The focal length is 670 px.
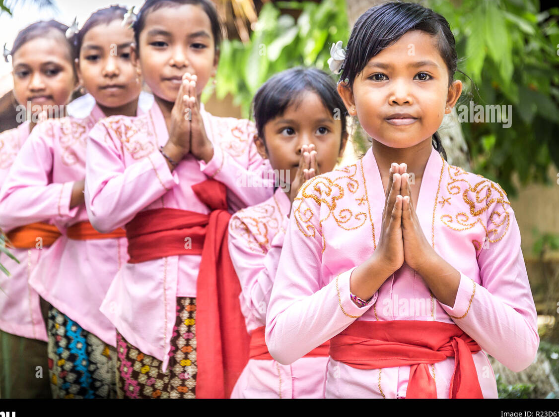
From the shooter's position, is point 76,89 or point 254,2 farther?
point 254,2

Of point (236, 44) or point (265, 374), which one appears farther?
point (236, 44)

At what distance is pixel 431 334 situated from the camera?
5.13 ft

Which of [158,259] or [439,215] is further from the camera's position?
[158,259]

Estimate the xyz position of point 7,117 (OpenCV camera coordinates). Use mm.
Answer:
(-1030, -344, 2502)

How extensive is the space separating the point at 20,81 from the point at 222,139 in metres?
0.80

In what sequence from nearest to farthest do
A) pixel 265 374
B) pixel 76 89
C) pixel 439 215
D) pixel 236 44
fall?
pixel 439 215 < pixel 265 374 < pixel 76 89 < pixel 236 44

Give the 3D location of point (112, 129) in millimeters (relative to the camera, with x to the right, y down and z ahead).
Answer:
(-543, -256, 2157)

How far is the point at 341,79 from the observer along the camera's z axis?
1.74 metres

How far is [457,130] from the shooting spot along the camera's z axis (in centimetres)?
294

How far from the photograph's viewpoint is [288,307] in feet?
5.18

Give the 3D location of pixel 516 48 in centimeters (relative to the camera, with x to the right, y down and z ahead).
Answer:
(129, -87, 367)

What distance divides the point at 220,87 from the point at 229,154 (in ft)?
3.22

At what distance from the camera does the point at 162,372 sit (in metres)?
2.08

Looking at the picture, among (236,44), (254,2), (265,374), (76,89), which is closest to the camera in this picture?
(265,374)

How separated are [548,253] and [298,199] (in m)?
4.42

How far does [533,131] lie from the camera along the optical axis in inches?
150

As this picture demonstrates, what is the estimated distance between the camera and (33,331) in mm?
2436

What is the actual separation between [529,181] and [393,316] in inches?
149

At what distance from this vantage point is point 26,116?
2.43 meters

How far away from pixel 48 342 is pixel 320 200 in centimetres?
126

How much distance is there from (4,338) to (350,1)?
2127 mm

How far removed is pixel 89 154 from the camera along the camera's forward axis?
2.13 metres
